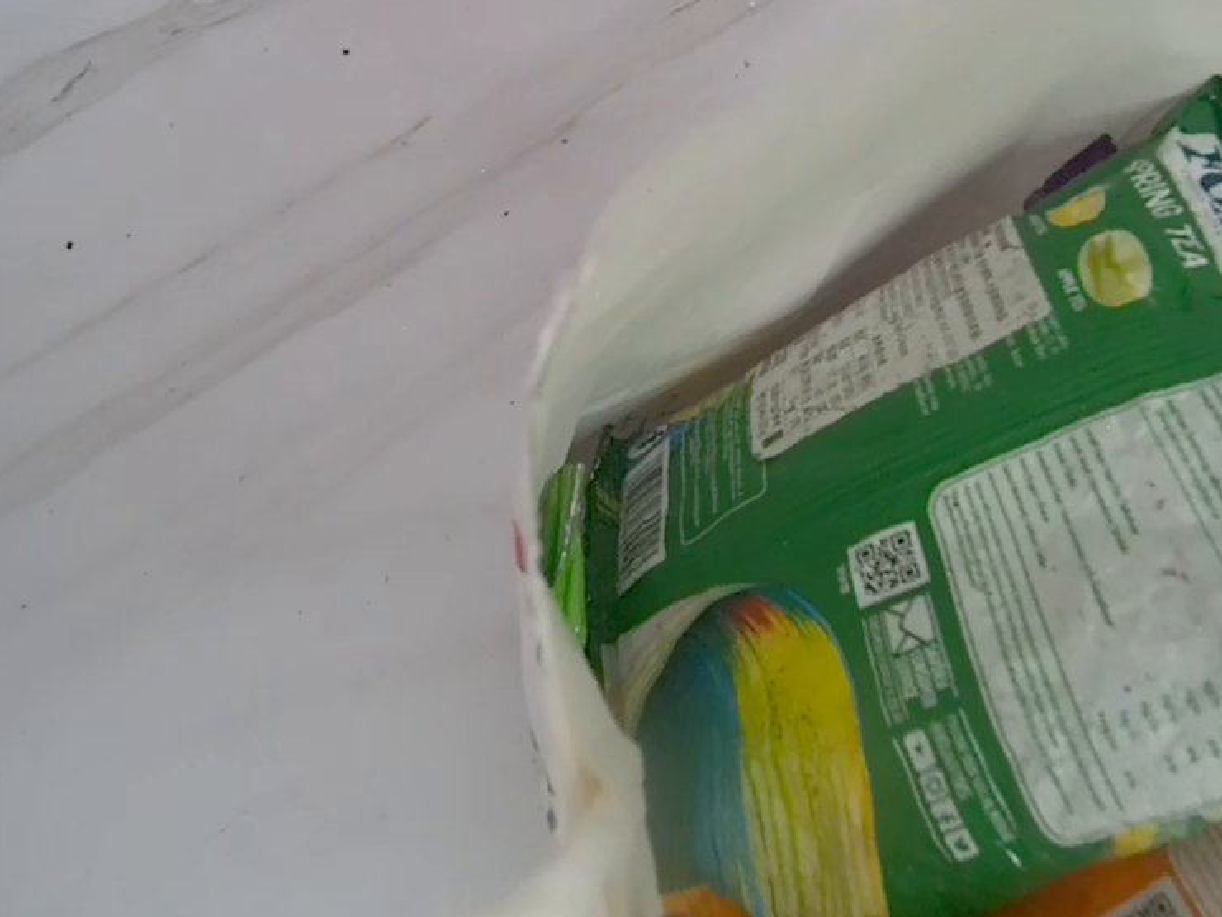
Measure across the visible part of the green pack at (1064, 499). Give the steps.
Actual span ≈ 10.9 cm
Edges: (985, 228), (1164, 837)
Span in pixels = √((1164 − 985)² + (837 − 228)²) = 635 px
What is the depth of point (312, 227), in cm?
40.4
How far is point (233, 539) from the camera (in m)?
0.352
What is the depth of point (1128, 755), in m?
0.152
